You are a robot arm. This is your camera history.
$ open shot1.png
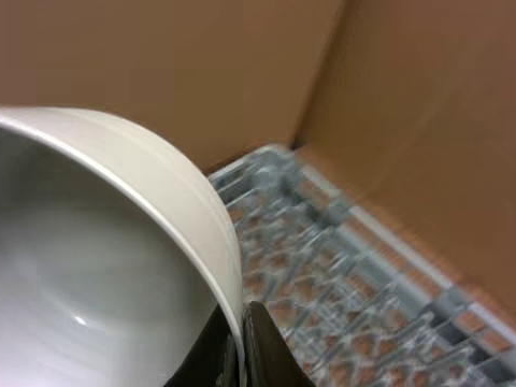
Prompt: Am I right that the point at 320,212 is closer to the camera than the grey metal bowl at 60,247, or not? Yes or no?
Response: No.

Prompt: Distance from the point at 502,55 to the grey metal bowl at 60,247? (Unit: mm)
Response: 519 mm.

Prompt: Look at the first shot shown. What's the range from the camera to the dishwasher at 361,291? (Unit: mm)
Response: 499 mm.

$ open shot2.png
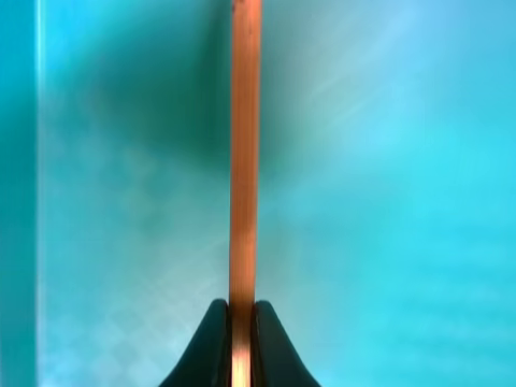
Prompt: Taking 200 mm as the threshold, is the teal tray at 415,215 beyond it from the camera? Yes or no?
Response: No.

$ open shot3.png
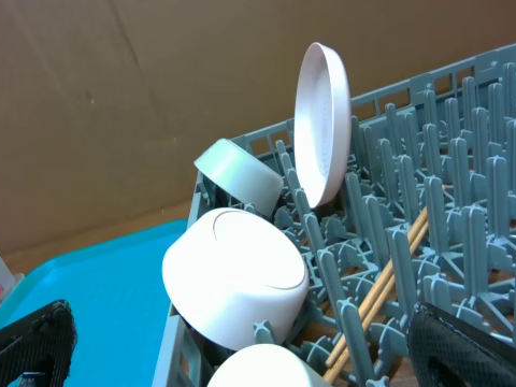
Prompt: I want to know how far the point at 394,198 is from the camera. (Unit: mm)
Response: 418 mm.

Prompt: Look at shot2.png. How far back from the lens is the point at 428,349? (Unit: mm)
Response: 152 mm.

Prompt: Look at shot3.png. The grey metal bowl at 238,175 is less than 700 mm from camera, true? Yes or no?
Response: Yes.

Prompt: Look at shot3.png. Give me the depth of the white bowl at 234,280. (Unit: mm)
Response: 232 mm.

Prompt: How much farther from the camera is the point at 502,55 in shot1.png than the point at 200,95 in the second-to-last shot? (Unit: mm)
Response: 316 mm.

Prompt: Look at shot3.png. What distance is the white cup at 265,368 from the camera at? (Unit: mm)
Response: 162 mm.

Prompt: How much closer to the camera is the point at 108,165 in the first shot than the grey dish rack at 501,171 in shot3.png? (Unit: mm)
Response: 229 mm.

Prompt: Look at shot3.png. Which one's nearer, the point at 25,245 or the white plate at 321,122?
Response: The white plate at 321,122.

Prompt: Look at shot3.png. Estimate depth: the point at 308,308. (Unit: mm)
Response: 313 mm.

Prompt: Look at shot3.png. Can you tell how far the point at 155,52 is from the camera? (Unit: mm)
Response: 535 mm.

